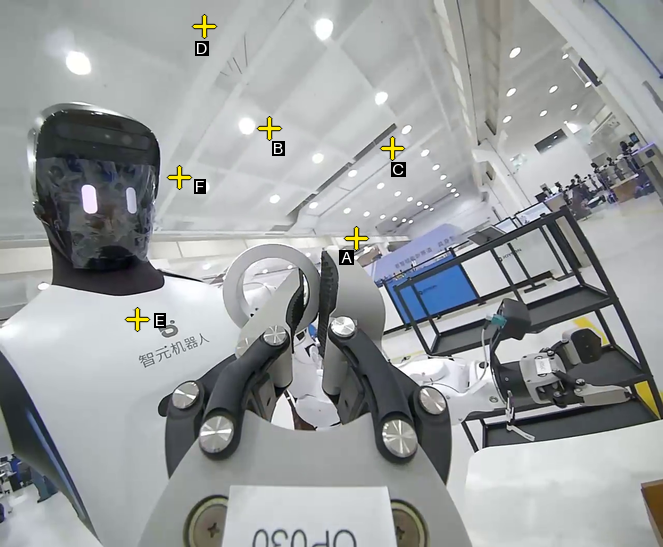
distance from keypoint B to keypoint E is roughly 3.77 m
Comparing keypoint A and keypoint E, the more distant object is keypoint A.
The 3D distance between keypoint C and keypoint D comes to 3.59 m.
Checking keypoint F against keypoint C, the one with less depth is keypoint F.
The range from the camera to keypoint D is 2.20 m.
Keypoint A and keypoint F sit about 3.90 m from each other.
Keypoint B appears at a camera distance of 3.48 m.
